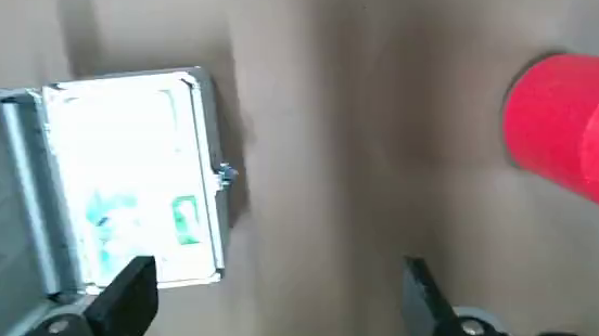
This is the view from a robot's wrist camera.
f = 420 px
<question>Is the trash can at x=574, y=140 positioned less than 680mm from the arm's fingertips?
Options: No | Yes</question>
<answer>Yes</answer>
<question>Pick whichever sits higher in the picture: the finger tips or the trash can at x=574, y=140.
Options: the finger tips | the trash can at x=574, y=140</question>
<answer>the trash can at x=574, y=140</answer>
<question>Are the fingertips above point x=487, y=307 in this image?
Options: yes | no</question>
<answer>yes</answer>
